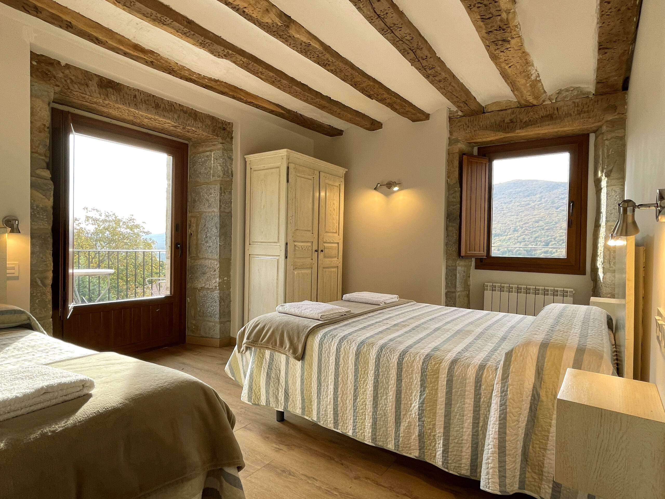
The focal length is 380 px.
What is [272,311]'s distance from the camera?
12.4ft

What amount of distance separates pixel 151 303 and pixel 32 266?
124cm

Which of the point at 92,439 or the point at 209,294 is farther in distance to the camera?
the point at 209,294

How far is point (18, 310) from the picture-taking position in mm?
1938

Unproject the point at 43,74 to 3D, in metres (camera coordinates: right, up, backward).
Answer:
(-1.97, 1.19, -2.61)

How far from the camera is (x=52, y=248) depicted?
2861 mm

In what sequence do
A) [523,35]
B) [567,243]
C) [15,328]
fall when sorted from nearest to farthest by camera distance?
[15,328]
[523,35]
[567,243]

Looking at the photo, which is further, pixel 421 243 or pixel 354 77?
pixel 421 243

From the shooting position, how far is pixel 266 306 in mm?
3875

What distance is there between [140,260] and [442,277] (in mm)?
3039

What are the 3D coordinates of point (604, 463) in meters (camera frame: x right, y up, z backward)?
(0.64, -0.50, -0.90)

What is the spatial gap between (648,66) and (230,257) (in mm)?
3472

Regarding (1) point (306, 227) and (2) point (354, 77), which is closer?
(2) point (354, 77)

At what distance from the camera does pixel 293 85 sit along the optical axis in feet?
11.0

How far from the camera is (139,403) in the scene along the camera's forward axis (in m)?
1.08

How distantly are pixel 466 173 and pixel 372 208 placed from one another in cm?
111

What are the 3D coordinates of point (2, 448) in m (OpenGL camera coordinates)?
(-0.71, -0.43, -0.83)

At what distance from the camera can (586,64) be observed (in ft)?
9.71

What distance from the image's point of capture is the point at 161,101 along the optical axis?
3330 mm

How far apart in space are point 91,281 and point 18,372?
8.47 ft

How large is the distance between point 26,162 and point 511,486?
10.5 ft

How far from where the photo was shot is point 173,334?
4.00 m

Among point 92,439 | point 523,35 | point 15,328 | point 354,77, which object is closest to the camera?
point 92,439
